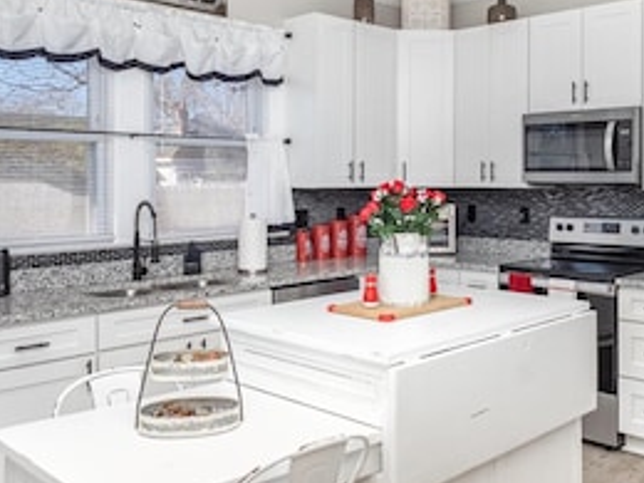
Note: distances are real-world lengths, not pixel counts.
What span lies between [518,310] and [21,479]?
155 cm

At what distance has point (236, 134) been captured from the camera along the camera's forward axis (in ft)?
15.1

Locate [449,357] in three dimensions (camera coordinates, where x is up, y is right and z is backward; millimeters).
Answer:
(-325, 365, -2157)

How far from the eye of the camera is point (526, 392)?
241 cm

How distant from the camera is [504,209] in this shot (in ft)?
16.9

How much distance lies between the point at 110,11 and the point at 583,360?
281 centimetres

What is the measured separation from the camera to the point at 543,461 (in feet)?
8.65

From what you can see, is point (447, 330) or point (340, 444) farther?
point (447, 330)

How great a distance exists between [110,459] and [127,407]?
15.5 inches

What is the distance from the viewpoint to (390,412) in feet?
6.70

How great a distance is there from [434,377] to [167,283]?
222 centimetres

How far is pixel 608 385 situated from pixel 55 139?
121 inches

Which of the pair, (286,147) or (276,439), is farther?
(286,147)

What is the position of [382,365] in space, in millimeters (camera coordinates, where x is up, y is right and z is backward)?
(-324, 169, -2055)

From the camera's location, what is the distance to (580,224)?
4616 millimetres

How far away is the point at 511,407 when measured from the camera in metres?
2.36

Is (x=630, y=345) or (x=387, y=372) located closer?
(x=387, y=372)

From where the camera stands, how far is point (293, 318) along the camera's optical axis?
2623 millimetres

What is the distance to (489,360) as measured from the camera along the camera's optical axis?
228cm

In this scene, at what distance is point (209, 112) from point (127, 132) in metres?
0.54

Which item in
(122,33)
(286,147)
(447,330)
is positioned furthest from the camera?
(286,147)

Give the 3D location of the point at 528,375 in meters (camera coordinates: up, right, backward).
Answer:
(-0.43, 0.67, -2.42)

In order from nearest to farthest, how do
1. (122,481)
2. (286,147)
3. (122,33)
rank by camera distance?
(122,481) < (122,33) < (286,147)
